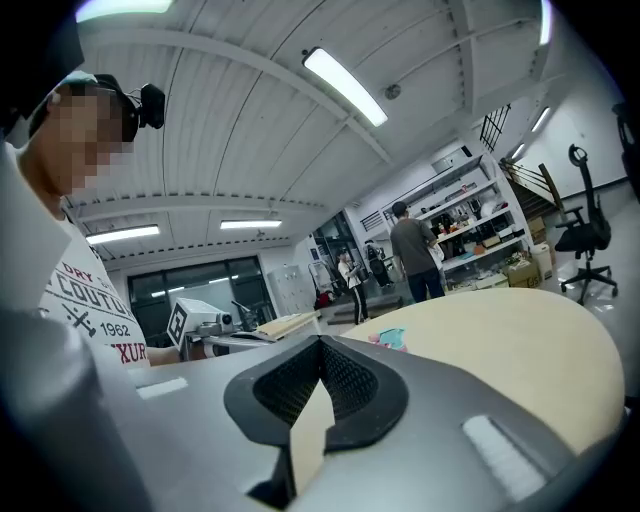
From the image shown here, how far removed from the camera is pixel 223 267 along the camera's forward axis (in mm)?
3688

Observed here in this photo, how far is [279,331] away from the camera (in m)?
1.443

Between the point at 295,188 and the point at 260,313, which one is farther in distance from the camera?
the point at 260,313

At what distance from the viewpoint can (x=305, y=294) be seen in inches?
166.40

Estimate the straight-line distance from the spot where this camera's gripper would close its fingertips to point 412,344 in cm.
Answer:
54.4

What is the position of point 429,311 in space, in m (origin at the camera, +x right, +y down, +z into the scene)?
(0.525, 0.250, 0.614)

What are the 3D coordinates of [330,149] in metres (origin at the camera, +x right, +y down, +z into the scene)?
(0.158, -1.689, 2.019)

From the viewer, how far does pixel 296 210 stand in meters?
3.050

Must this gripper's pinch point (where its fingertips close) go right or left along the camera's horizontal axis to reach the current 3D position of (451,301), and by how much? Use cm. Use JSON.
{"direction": "right", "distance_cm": 63.6}

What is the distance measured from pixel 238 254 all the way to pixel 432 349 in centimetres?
439.2

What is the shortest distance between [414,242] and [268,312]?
401.2 cm

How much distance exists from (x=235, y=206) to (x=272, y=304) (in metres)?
2.884

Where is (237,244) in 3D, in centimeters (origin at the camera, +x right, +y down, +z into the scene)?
(-221.9, -40.3, 376.0)

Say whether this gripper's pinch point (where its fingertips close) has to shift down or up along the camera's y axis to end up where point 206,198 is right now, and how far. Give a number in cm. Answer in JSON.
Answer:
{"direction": "up", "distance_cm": 97.0}

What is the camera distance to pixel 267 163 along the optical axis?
186.7 cm

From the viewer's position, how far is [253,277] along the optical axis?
414.9 centimetres

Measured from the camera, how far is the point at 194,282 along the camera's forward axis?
121.41 inches

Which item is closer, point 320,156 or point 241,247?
point 320,156

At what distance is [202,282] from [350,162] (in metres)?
4.281

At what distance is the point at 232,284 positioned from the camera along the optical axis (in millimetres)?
3696

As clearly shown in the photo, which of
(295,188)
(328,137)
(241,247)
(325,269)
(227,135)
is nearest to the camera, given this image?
(227,135)

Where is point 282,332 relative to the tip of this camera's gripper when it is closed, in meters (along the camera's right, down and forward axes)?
(-0.385, 0.709, 1.358)

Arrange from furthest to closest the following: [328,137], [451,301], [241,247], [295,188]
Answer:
[241,247] > [295,188] > [328,137] > [451,301]

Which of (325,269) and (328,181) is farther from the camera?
(325,269)

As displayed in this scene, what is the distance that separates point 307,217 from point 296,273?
5.254ft

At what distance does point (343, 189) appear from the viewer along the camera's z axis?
10.781 ft

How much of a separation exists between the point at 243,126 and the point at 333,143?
1276mm
